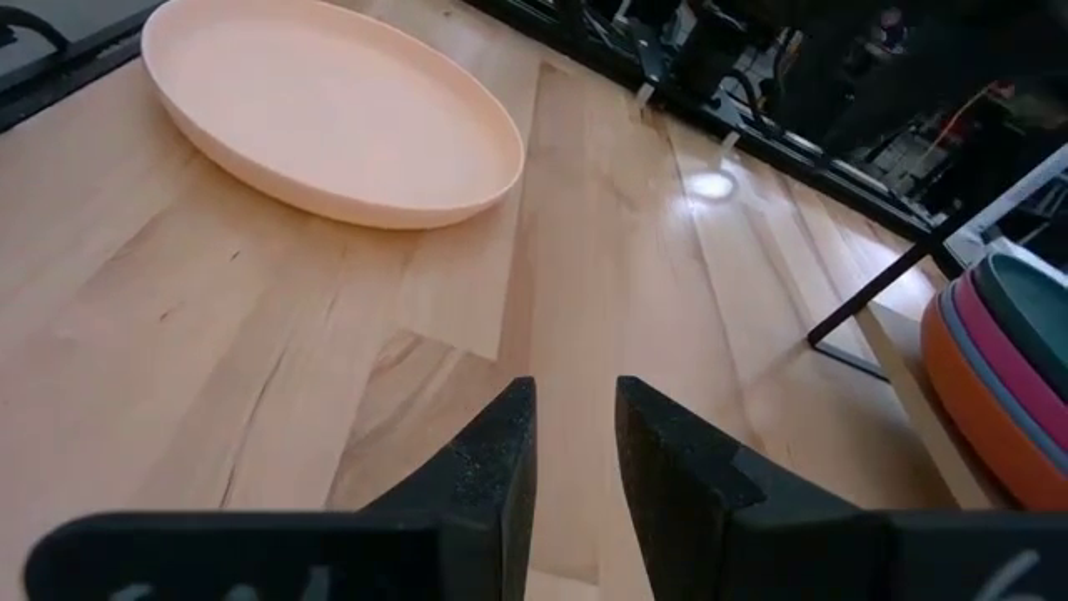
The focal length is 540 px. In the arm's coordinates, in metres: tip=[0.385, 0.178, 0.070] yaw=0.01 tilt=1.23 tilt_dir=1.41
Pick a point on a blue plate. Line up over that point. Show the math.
Blue plate: pixel (952, 316)
Spot straight below the gripper: (445, 557)
Gap right in the image ≈ 0.212 m
Gap up in the image ≈ 0.118 m
Image right, in the arm's axes = (cos(yaw), sin(yaw)) = (cos(0.01), sin(0.01)) = (1.000, 0.010)
Image up, in the arm's axes = (-sin(yaw), cos(yaw)) = (-0.010, 1.000)
Move = gap right · image right + gap up · image up = 0.212 · (1.000, 0.010) + 0.118 · (-0.010, 1.000) = (0.211, 0.120) m
Target = tip + move = (0.385, 0.178) + (0.211, 0.120) = (0.596, 0.298) m
Distance to move = √(0.211² + 0.120²) = 0.243 m
Lined up before moving (within 0.02 m)? 0.243 ≥ 0.02, so no
